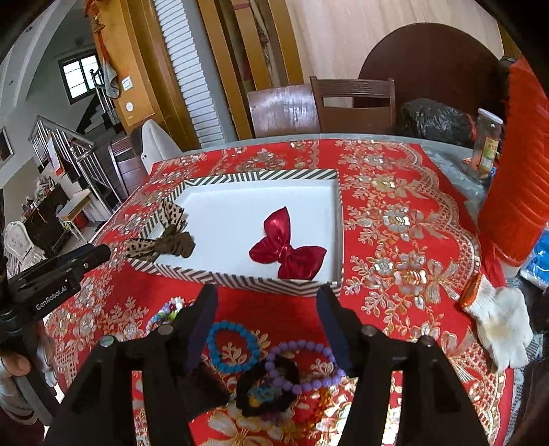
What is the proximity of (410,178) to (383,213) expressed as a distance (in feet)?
0.486

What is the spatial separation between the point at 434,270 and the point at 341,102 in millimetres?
1075

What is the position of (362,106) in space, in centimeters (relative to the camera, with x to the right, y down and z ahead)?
(50.8, -67.0, 85.7)

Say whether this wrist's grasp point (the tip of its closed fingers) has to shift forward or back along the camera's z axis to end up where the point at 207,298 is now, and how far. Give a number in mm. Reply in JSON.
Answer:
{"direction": "back", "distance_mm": 27}

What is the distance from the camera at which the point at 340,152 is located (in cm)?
46.5

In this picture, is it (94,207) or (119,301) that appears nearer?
(119,301)

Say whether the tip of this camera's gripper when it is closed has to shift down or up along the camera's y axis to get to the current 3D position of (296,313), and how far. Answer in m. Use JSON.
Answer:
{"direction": "down", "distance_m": 0.050}

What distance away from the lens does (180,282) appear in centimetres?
28.2

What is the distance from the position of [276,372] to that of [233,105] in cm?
119.8

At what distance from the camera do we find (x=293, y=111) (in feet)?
2.910

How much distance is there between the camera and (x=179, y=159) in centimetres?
63.8

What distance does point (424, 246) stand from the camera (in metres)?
0.233

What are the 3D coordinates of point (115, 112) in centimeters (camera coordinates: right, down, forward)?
(-257.9, -209.9, 245.5)

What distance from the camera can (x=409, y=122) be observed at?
22.56 inches

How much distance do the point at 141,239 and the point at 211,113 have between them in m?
1.041

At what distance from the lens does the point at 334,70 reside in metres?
0.809

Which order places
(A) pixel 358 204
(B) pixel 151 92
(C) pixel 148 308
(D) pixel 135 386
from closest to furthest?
(D) pixel 135 386
(C) pixel 148 308
(A) pixel 358 204
(B) pixel 151 92

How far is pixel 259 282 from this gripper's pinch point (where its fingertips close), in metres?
0.097

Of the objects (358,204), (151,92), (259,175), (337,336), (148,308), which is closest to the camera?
(337,336)

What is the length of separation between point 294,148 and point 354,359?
54.0 cm

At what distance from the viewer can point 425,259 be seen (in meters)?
0.220

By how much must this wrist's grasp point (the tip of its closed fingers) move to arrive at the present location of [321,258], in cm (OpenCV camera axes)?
(6.0, -1.0, 9.4)

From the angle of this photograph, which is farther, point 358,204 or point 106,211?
point 106,211

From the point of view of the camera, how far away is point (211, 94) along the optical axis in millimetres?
977

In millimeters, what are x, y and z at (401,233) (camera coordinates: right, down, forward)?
(198, -2, 260)

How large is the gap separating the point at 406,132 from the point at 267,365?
2.902 feet

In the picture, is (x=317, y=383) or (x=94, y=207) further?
(x=94, y=207)
